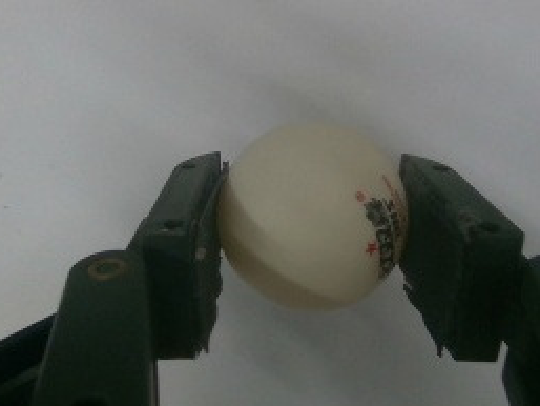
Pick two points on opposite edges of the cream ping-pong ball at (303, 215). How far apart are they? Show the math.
Physical span ~ 3.5 cm
Opposite edges: (219, 215), (406, 215)
Span in the image = 406 - 219 = 187 px
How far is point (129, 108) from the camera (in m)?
0.150
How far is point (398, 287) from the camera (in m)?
0.140
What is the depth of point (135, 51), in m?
0.154
